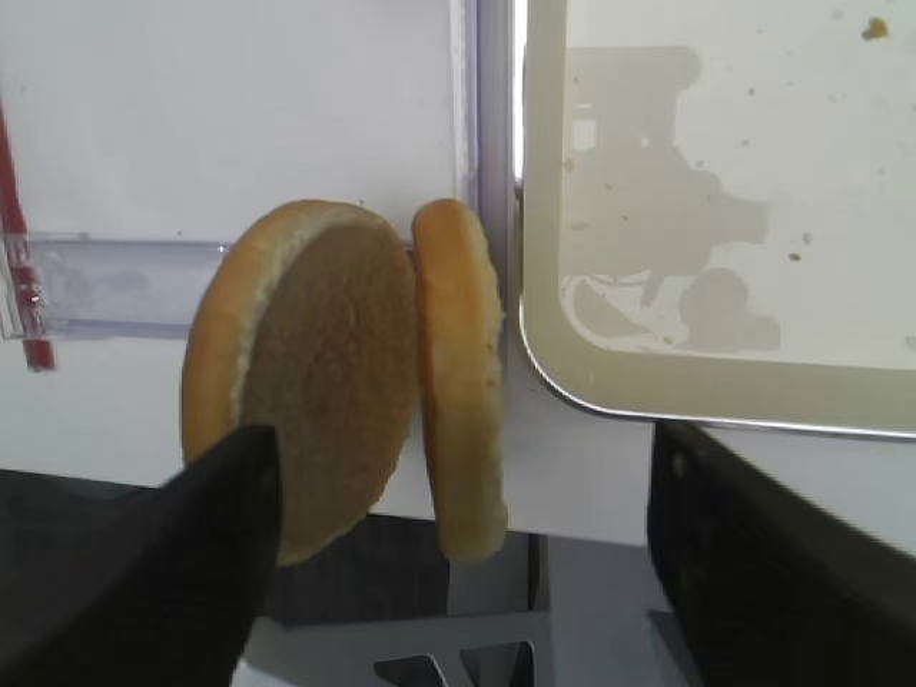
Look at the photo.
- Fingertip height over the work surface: 0.10 metres.
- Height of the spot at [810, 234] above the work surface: 0.00 metres.
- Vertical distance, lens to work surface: 0.21 metres.
